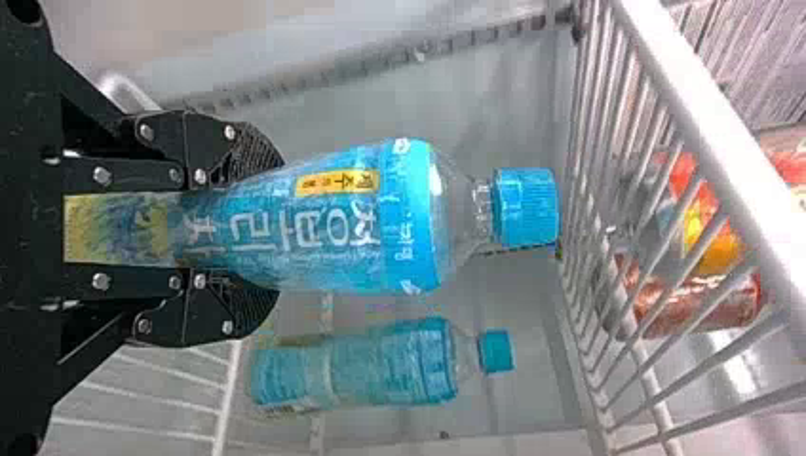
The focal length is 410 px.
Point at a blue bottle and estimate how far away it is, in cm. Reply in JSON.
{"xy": [402, 365], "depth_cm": 29.4}
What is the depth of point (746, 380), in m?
0.393
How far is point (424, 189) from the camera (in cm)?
12.2
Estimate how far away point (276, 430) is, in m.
0.402
